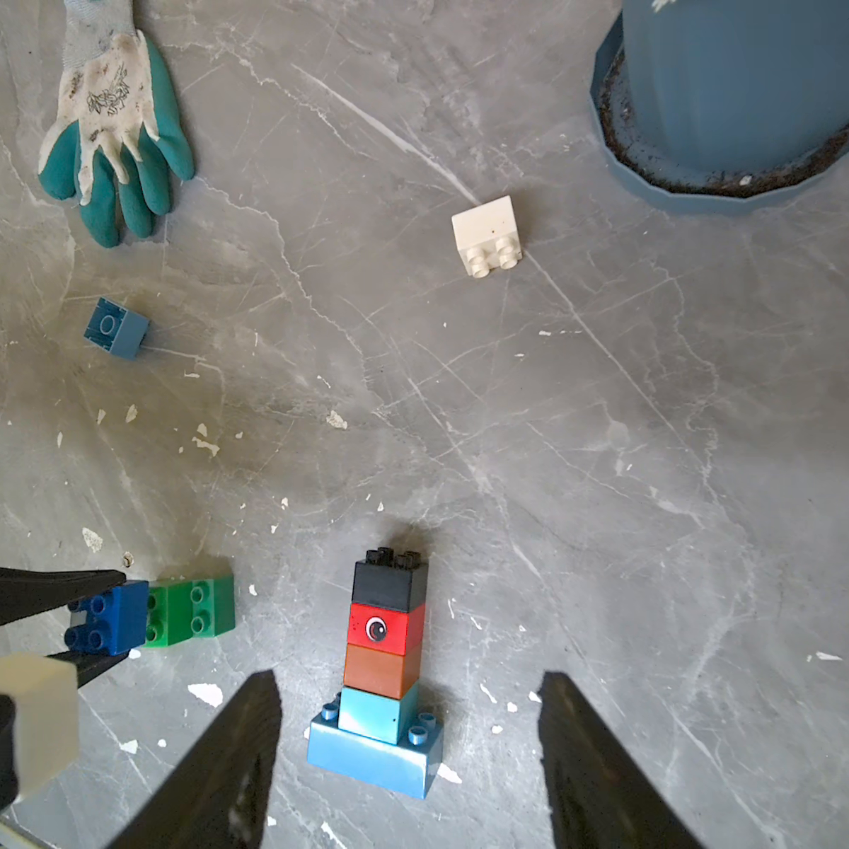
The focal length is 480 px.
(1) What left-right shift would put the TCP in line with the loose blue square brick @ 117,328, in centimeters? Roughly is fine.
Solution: left 21
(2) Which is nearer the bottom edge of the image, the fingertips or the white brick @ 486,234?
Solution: the fingertips
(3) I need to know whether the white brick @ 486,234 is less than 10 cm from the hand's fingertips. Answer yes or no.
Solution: no
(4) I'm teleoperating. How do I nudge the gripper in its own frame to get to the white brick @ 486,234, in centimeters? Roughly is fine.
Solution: right 4; up 6; forward 21
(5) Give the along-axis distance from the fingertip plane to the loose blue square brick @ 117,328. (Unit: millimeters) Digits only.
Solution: 273
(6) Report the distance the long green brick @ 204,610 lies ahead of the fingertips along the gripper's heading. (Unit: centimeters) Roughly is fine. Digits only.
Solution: 14
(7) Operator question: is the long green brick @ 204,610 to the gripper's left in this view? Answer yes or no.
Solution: yes
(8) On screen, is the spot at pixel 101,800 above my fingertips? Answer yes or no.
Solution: no
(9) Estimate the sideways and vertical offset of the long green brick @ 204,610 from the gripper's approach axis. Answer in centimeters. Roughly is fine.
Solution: left 12; down 13
